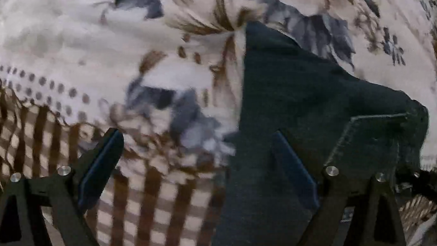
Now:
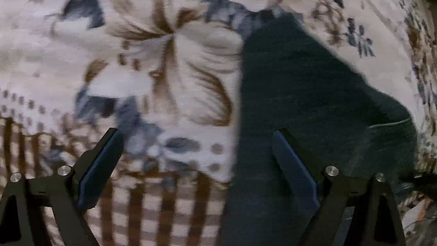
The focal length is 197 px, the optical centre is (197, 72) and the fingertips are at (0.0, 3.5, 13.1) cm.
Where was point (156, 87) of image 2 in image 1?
[216, 82]
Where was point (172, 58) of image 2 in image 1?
[232, 54]
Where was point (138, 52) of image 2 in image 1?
[198, 46]
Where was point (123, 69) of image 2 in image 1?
[183, 61]
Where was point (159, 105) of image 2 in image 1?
[218, 99]
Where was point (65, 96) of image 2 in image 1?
[116, 86]
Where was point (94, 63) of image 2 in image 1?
[150, 54]
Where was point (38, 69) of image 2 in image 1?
[84, 57]
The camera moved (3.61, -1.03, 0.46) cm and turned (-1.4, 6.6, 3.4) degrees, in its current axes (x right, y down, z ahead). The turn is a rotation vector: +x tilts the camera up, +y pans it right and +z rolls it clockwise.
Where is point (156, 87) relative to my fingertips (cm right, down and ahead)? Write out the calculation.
Same point in image 1: (216, 82)
Lens distortion: small
Without the rotation = (216, 82) rotated by (1.4, -6.6, -3.4) degrees = (194, 77)
Disparity in x = 194 - 156 = 38 px
Pixels from centre = 194 - 197 = -3 px
Depth = (focal length · move right - pixels from centre · move ahead) / disparity = (197 · 3.61 - (-3) · 0.46) / 38 = (711.17 - (-1.38)) / 38 = 712.55 / 38 = 18.8 cm
Right of the camera = (x - centre x) · depth / focal length = (156 - 197) · 18.8 / 197 = -3.9 cm
Down from the camera = (y - centre y) · depth / focal length = (87 - 72) · 18.8 / 197 = 1.4 cm
Offset = (right, down, depth) - fingertips = (-3.9, 1.4, 18.8) - (0.0, 3.5, 13.1) = (-3.9, -2.1, 5.7) cm
Would closing now pinch that exact spot? no
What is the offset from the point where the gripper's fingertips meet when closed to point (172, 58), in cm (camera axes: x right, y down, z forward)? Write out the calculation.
Same point in image 1: (232, 54)
Lens distortion: small
Without the rotation = (232, 54) rotated by (1.4, -6.6, -3.4) degrees = (208, 48)
Disparity in x = 208 - 172 = 36 px
Pixels from centre = 208 - 197 = 11 px
Depth = (focal length · move right - pixels from centre · move ahead) / disparity = (197 · 3.61 - 11 · 0.46) / 36 = (711.17 - 5.06) / 36 = 706.11 / 36 = 19.6 cm
Right of the camera = (x - centre x) · depth / focal length = (172 - 197) · 19.6 / 197 = -2.5 cm
Down from the camera = (y - centre y) · depth / focal length = (58 - 72) · 19.6 / 197 = -1.4 cm
Offset = (right, down, depth) - fingertips = (-2.5, -1.4, 19.6) - (0.0, 3.5, 13.1) = (-2.5, -4.9, 6.5) cm
Would closing now pinch that exact spot? no
